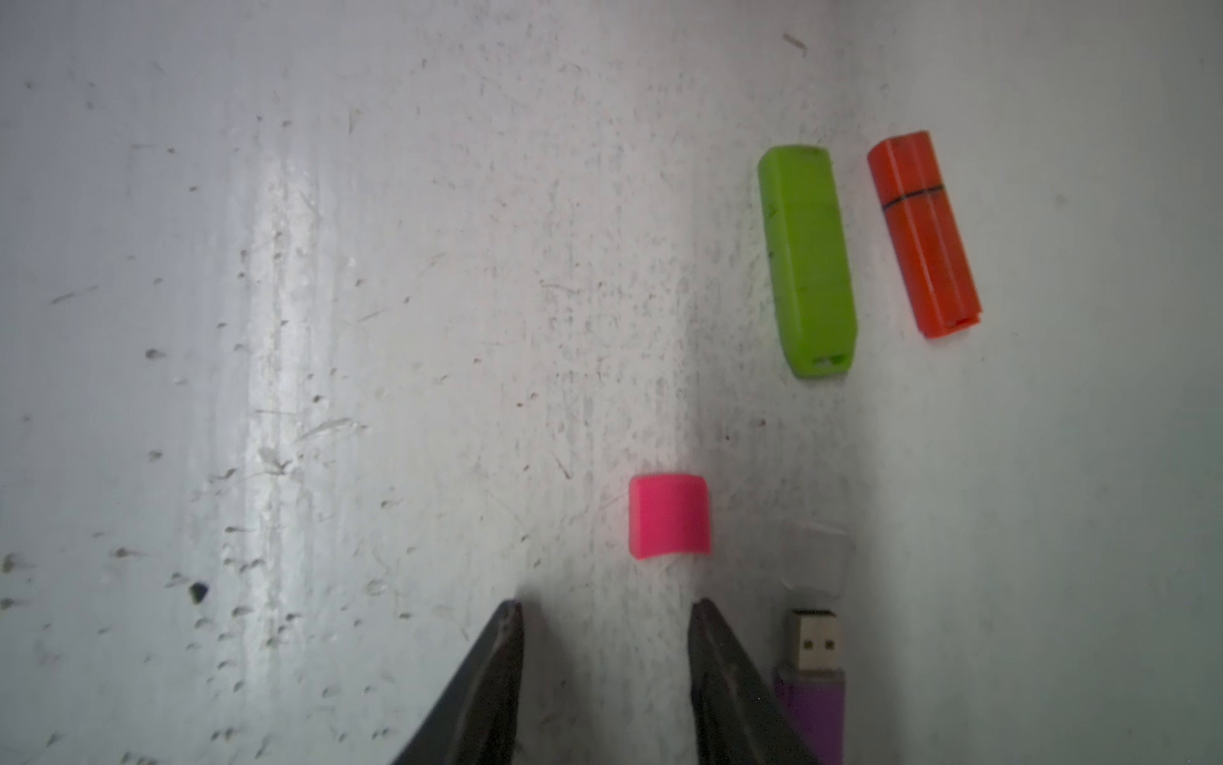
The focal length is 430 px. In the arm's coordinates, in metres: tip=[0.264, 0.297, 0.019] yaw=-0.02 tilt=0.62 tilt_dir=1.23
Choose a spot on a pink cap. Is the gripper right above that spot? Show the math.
Pink cap: at (669, 515)
Where the gripper would land: (602, 610)
Error right in the image ~ 0.015 m
Error up in the image ~ 0.021 m
Image right, in the arm's axes = (cos(yaw), sin(yaw)) = (cos(-0.02), sin(-0.02)) = (1.000, -0.020)
Image up, in the arm's axes = (-sin(yaw), cos(yaw)) = (0.020, 1.000)
Move = error right * image right + error up * image up = 0.015 * (1.000, -0.020) + 0.021 * (0.020, 1.000) = (0.015, 0.021) m
New position = tip + move = (0.264, 0.297) + (0.015, 0.021) = (0.279, 0.318) m
Length of the move = sqrt(0.015**2 + 0.021**2) = 0.026 m
Lined up (within 0.02 m)? 0.026 >= 0.02, so no
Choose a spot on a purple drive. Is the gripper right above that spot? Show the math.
Purple drive: at (810, 702)
Where the gripper would land: (602, 610)
Error right in the image ~ 0.051 m
Error up in the image ~ -0.021 m
Image right, in the arm's axes = (cos(yaw), sin(yaw)) = (cos(-0.02), sin(-0.02)) = (1.000, -0.020)
Image up, in the arm's axes = (-sin(yaw), cos(yaw)) = (0.020, 1.000)
Move = error right * image right + error up * image up = 0.051 * (1.000, -0.020) + (-0.021) * (0.020, 1.000) = (0.051, -0.022) m
New position = tip + move = (0.264, 0.297) + (0.051, -0.022) = (0.315, 0.275) m
Length of the move = sqrt(0.051**2 + (-0.022)**2) = 0.056 m
Lined up (within 0.02 m)? 0.056 >= 0.02, so no
